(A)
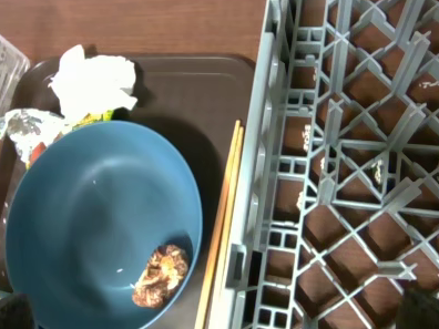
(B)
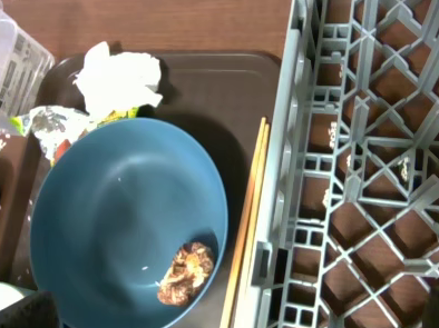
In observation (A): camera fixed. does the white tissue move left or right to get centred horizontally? right
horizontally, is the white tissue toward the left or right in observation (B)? left
